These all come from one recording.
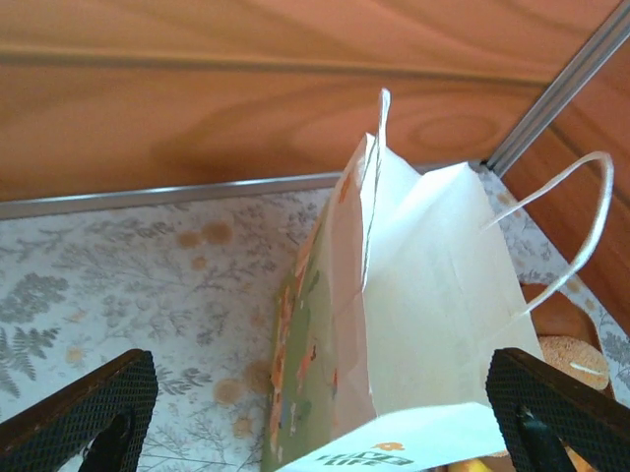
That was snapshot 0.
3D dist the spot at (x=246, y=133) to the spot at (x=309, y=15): 7in
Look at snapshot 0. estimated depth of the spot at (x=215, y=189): 23in
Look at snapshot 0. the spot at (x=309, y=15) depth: 18in
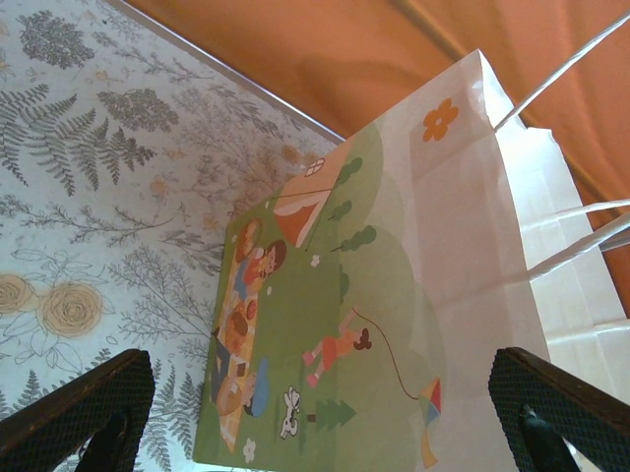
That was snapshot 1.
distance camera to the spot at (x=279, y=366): 10in
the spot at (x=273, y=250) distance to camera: 12in
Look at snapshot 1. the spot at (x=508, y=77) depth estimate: 20in
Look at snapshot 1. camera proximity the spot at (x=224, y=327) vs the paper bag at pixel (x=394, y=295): the paper bag at pixel (x=394, y=295)
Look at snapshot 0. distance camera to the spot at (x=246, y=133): 22in
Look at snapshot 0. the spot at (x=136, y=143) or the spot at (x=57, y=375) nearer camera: the spot at (x=57, y=375)
